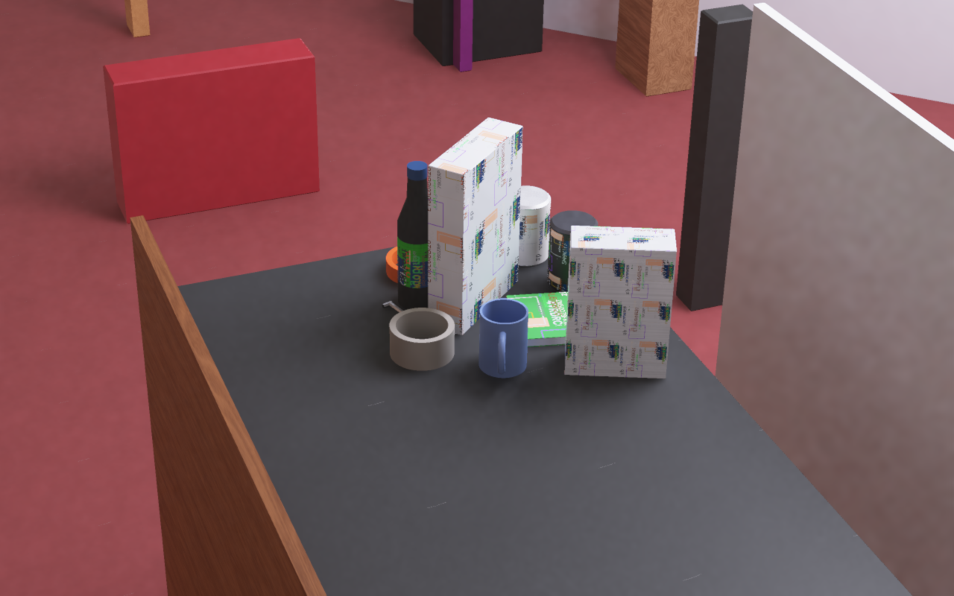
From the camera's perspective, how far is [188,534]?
2682mm

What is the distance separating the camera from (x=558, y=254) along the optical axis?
105.93 inches

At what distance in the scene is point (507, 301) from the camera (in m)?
2.533

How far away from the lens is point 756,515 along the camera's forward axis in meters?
2.266

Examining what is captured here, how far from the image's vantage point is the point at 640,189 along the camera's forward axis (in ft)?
15.282

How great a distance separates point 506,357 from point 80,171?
2484 mm

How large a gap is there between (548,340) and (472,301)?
127 mm

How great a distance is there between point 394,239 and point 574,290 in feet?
6.529

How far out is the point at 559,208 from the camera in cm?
456.4

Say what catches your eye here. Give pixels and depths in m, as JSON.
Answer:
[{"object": "bottle", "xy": [414, 240], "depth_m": 2.610}]

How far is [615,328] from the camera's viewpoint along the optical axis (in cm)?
248.7

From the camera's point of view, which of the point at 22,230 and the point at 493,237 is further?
the point at 22,230

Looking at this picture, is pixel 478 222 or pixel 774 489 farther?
pixel 478 222

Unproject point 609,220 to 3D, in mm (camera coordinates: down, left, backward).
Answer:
(-199, -338, -4514)

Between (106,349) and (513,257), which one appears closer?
(513,257)

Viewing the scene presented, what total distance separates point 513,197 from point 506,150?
96 millimetres

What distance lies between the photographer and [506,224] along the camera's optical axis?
2653 millimetres

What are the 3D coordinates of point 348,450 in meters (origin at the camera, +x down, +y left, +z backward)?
(0.204, 0.172, -2.371)
